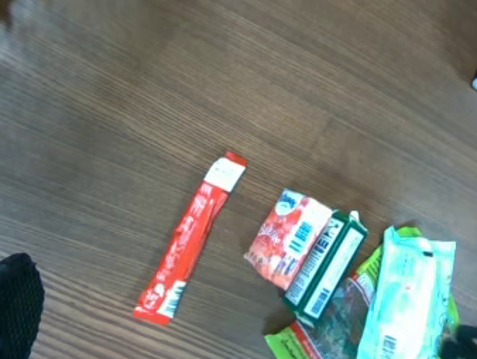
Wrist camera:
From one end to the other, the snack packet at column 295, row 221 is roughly 0.072 m.
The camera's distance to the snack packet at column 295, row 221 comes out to 0.371 m.
